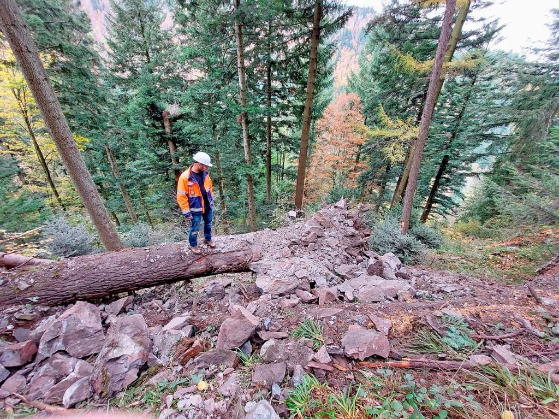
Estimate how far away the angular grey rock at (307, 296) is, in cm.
343.8
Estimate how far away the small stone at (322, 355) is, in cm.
211.9
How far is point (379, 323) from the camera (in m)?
2.49
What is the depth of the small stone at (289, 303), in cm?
319.5
